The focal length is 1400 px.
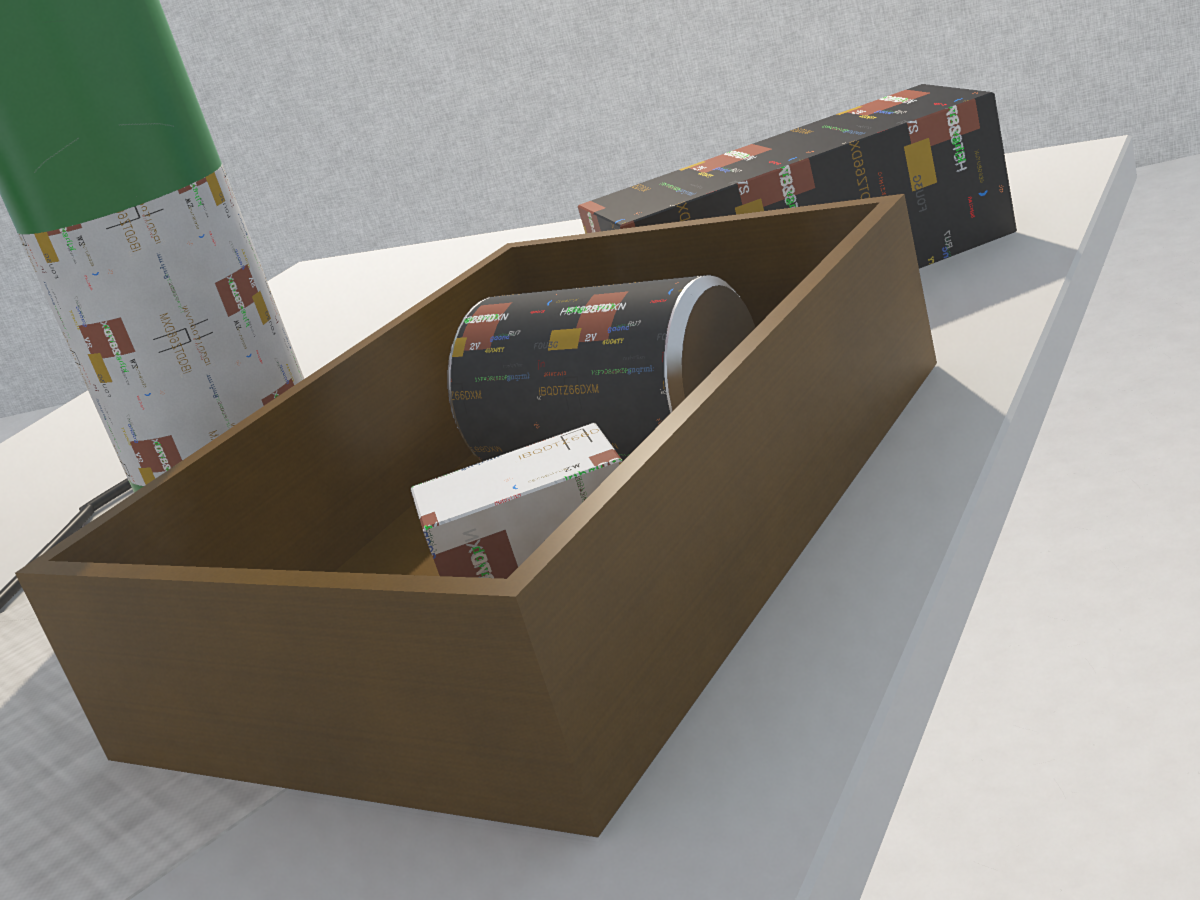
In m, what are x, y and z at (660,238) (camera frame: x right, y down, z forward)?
(0.027, -0.094, 0.622)

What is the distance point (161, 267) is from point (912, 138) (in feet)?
1.19

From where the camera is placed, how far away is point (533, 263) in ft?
2.17

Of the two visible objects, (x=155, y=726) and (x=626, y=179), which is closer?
(x=155, y=726)

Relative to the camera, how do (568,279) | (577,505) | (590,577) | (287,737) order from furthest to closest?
(568,279)
(577,505)
(287,737)
(590,577)

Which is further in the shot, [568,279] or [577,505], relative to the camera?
[568,279]

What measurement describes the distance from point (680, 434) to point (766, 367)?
0.06m

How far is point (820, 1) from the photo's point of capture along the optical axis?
375.0 cm

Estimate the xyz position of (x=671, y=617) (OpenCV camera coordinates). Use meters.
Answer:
(0.021, 0.048, 0.403)

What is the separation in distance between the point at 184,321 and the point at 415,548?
133 mm

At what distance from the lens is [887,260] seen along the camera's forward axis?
0.55 metres

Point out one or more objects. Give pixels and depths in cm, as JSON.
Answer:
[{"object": "can", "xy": [588, 360], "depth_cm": 53.0}]

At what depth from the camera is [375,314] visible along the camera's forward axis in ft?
3.03

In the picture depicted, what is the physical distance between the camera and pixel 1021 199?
2.524 ft

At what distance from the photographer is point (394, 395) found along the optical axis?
23.36 inches

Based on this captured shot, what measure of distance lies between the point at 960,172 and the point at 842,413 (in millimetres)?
248

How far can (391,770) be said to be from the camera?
40.1cm

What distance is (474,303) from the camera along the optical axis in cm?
64.0
